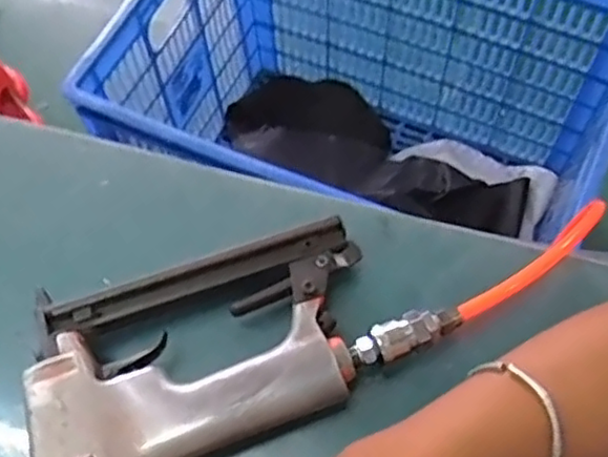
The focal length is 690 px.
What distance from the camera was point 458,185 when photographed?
1.273m

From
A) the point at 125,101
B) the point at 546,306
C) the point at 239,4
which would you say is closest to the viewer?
the point at 546,306

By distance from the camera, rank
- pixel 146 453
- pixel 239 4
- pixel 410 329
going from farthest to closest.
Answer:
pixel 239 4 → pixel 410 329 → pixel 146 453

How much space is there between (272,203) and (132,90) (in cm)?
68.1

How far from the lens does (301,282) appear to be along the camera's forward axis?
1.264ft

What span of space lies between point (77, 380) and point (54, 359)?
2.0cm

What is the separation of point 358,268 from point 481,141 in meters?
0.991

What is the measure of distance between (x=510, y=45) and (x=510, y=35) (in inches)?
0.89

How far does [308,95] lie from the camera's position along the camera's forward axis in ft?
4.754

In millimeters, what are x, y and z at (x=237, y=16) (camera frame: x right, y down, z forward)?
(-120, -384, 1333)

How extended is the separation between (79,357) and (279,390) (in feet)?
0.350

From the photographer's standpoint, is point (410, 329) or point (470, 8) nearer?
point (410, 329)

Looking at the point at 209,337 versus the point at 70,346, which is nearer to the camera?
the point at 70,346

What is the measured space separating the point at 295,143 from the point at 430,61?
29.1 cm

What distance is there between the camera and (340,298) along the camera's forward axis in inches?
16.55

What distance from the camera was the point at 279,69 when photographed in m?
1.444

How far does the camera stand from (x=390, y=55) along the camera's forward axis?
129.4 cm

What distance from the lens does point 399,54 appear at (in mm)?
1284

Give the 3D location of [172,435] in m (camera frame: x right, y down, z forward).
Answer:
(-0.065, 0.103, 0.338)

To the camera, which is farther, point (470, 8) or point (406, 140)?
point (406, 140)

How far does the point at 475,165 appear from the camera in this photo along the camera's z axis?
4.340ft

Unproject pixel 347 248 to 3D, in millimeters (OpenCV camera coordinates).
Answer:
(25, 12, 405)

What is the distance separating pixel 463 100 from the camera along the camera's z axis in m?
1.301
